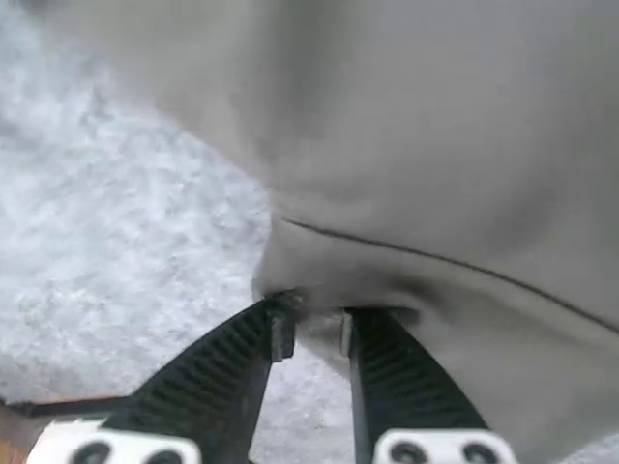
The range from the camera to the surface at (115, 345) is 15.2 cm.
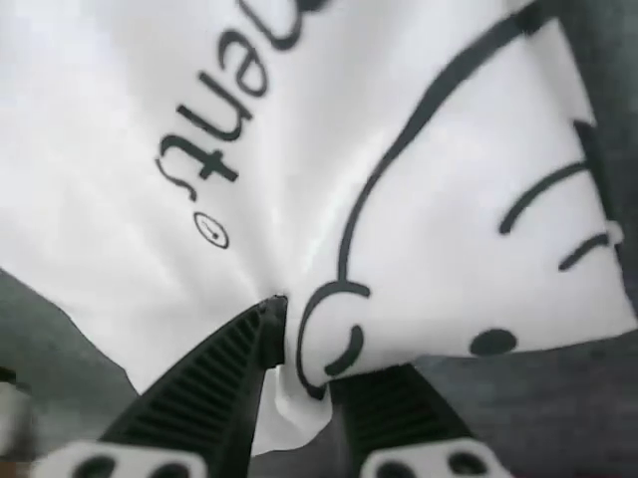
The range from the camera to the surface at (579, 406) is 13.8 cm.
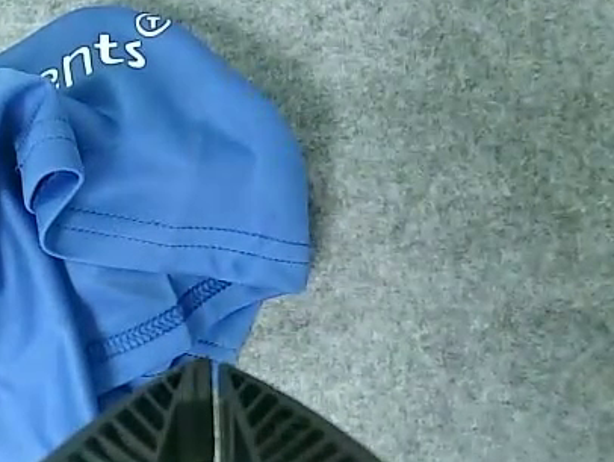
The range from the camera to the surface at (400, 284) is 26.8 cm.
